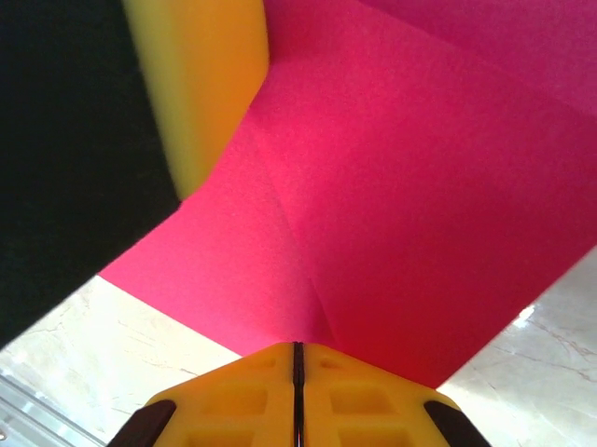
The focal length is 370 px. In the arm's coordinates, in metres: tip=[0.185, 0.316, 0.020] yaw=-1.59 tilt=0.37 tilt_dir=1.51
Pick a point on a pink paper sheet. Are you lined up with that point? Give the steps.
Pink paper sheet: pixel (398, 195)
Going straight down, the gripper lands at: (308, 345)
Offset right in the image ≈ 0.019 m
Offset up in the image ≈ 0.044 m
Image right, in the arm's axes = (cos(yaw), sin(yaw)) = (cos(-1.59), sin(-1.59)) = (-0.019, -1.000)
Image up, in the arm's axes = (-sin(yaw), cos(yaw)) = (1.000, -0.019)
Move = offset right × image right + offset up × image up = 0.019 × (-0.019, -1.000) + 0.044 × (1.000, -0.019) = (0.044, -0.020) m
Goal = tip + move = (0.185, 0.316) + (0.044, -0.020) = (0.229, 0.296) m
Length of the move = √(0.044² + (-0.020)²) = 0.048 m
Lined up (within 0.02 m)? 0.048 ≥ 0.02, so no
